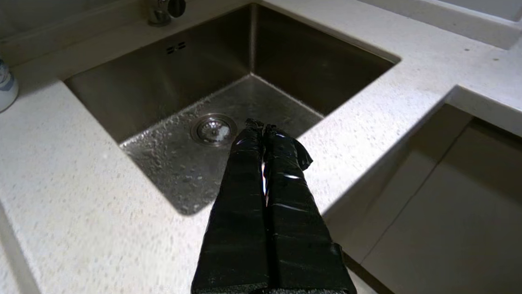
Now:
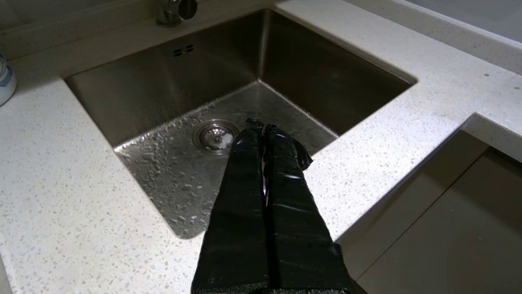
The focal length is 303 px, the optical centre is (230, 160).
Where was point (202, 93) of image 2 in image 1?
[197, 89]
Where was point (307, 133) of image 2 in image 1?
[300, 119]
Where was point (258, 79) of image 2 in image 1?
[251, 72]
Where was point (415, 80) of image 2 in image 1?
[398, 59]
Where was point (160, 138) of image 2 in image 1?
[159, 135]
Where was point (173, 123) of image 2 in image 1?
[171, 120]
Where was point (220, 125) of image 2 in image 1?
[216, 118]
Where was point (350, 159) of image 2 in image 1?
[339, 134]
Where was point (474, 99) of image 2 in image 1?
[455, 73]
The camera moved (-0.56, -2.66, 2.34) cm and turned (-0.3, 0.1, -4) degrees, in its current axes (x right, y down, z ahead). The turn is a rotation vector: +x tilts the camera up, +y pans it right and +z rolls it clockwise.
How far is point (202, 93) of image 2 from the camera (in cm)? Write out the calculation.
In image 1: (197, 89)
Lens distortion: small
Corrected for the turn = (197, 89) rotated by (0.3, -0.1, 4) degrees = (202, 85)
Shift in y = 85 − 93 = -8 px, too small to triangulate
Estimated depth ≈ 77.2 cm
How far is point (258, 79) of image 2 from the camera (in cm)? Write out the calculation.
In image 1: (251, 72)
Lens distortion: small
Corrected for the turn = (251, 72) rotated by (0.3, -0.1, 4) degrees = (257, 72)
Shift in y = 72 − 79 = -7 px, too small to triangulate
Estimated depth ≈ 86.9 cm
